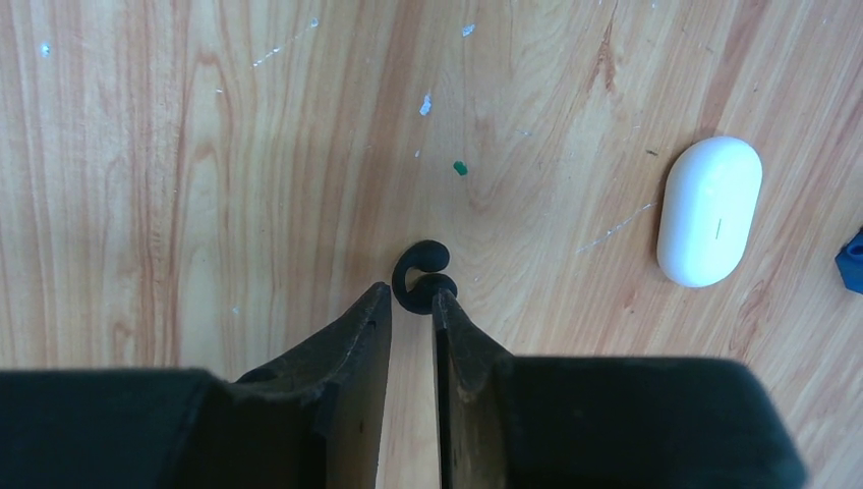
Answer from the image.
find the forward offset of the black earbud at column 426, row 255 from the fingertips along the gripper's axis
16 millimeters
